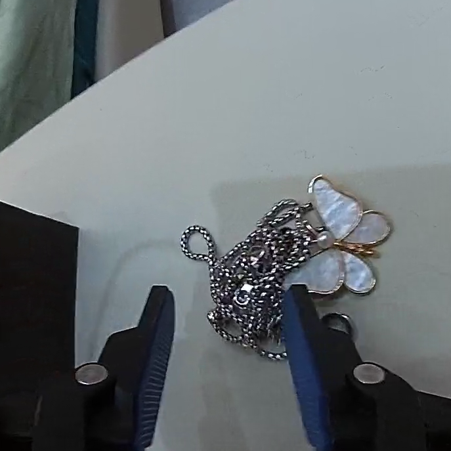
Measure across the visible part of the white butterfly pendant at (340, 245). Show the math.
Physical size ≈ 3.4 cm
Edge pixels: (328, 294), (353, 197)
Size in pixels = sqrt((353 - 328)^2 + (294 - 197)^2) = 100 px
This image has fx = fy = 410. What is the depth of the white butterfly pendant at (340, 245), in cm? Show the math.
Depth = focal length * physical size / size in pixels = 410 * 3.4 / 100 = 13.9 cm
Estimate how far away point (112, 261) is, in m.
0.184
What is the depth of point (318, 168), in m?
0.144
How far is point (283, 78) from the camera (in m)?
0.162
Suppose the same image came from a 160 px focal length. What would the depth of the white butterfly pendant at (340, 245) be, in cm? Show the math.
Depth = focal length * physical size / size in pixels = 160 * 3.4 / 100 = 5.4 cm
